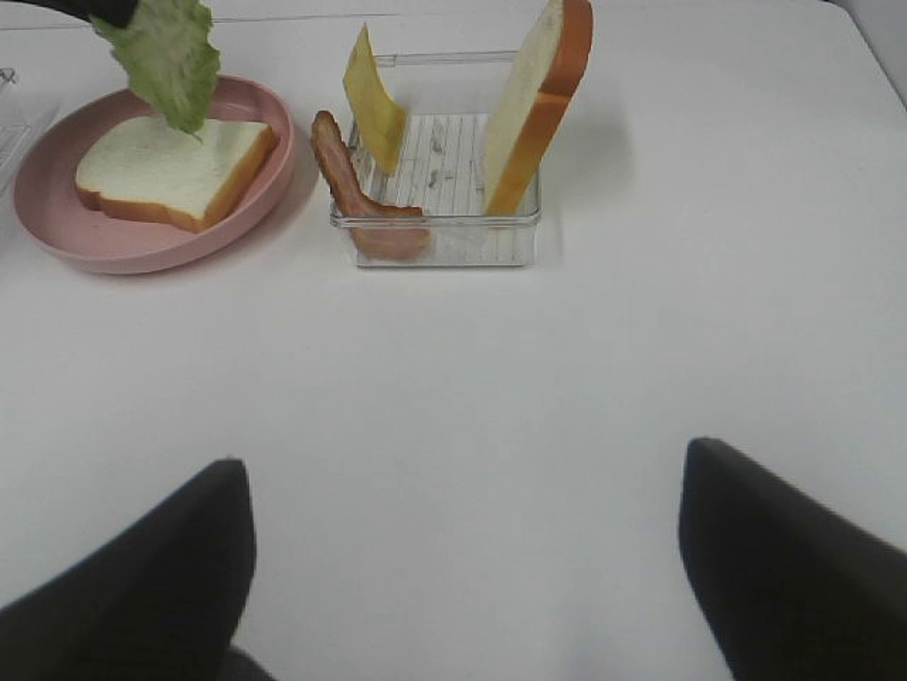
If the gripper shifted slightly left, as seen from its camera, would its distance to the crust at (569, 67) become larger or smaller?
larger

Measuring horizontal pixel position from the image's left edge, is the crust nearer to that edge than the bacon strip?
no

